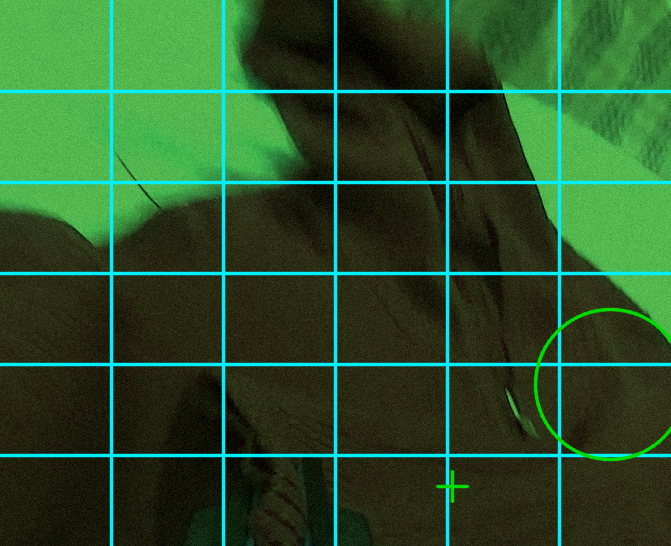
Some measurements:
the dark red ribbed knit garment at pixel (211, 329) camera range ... 0.157m.
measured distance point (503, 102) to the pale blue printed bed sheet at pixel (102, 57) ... 0.261m.
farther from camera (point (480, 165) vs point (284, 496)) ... Point (480, 165).
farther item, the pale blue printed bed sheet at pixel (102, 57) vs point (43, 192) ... The pale blue printed bed sheet at pixel (102, 57).
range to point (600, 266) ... 0.340m.
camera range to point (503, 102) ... 0.300m.
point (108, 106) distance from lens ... 0.223m.
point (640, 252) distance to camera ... 0.380m.
